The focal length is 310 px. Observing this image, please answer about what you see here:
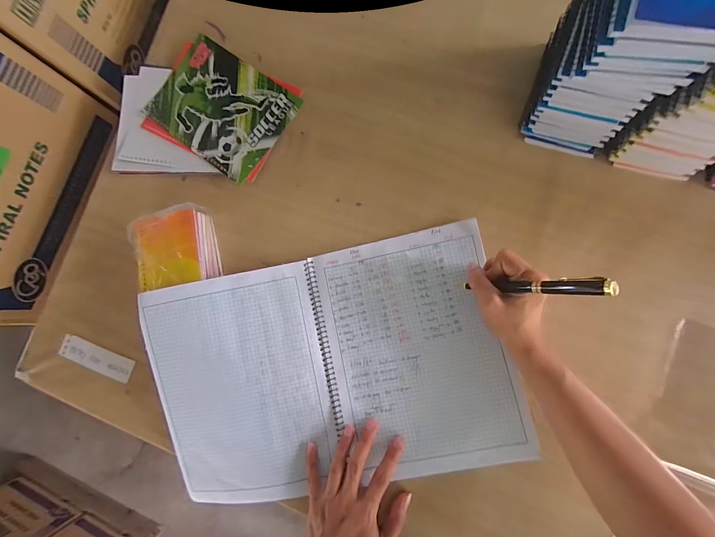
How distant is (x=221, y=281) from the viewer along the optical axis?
380 mm

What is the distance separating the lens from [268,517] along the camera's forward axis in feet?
4.522

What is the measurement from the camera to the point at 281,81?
0.438 metres

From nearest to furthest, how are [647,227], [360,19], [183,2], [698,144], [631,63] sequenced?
1. [631,63]
2. [698,144]
3. [647,227]
4. [360,19]
5. [183,2]

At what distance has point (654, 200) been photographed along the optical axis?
36.8 cm

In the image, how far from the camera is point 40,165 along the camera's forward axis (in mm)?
507

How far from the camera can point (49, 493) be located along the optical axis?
4.460 ft

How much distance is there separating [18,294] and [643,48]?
2.890 feet

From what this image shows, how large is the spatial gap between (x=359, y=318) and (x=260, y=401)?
15.2 centimetres

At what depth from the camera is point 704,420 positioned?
33.7 centimetres

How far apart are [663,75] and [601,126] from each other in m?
0.076

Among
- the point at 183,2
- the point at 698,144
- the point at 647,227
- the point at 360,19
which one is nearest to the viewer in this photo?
the point at 698,144

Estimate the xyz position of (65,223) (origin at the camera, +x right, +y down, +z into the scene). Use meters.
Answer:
(-0.531, -0.083, 0.566)

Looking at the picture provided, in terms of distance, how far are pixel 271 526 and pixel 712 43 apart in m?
1.844

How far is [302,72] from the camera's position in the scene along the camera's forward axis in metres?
0.437

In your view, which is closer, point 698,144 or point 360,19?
point 698,144

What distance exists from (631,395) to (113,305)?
708 millimetres

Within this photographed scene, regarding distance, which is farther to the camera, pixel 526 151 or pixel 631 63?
pixel 526 151

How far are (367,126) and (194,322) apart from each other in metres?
0.333

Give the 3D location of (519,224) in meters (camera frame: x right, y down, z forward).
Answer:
(0.196, -0.054, 0.377)

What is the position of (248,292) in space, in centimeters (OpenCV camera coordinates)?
(-13.4, 3.0, 38.3)

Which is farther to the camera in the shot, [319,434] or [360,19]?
[360,19]

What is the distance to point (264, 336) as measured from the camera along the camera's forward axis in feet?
1.237
